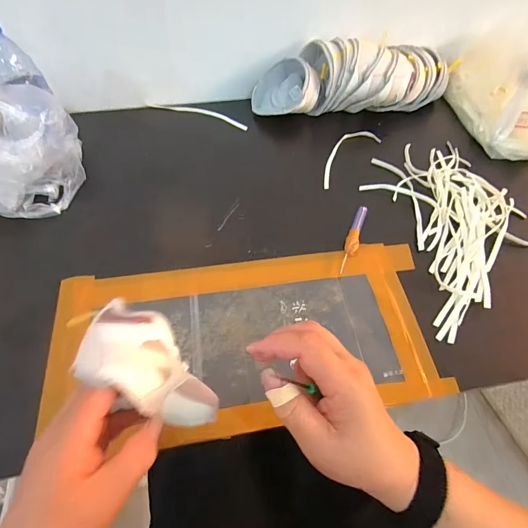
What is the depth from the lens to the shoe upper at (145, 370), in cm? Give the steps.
Edge pixels: (76, 354), (218, 405)
Physical size across the line of sight ≈ 12.5 cm
Size in the image = √((218 - 76)² + (405 - 354)²) = 151 px
Focal length ≈ 340 px
Distance from the camera = focal length × physical size / size in the image = 340 × 12.5 / 151 = 28.1 cm
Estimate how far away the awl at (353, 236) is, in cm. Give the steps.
Edge pixels: (358, 209), (341, 275)
Physical size across the line of sight ≈ 9.6 cm
Size in the image = √((358 - 341)² + (275 - 209)²) = 68 px
Distance from the camera = focal length × physical size / size in the image = 340 × 9.6 / 68 = 48.0 cm
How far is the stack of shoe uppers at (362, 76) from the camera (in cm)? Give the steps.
Edge pixels: (257, 81), (449, 71)
Physical size across the line of sight ≈ 34.9 cm
Size in the image = √((449 - 257)² + (81 - 71)²) = 192 px
Distance from the camera = focal length × physical size / size in the image = 340 × 34.9 / 192 = 61.8 cm
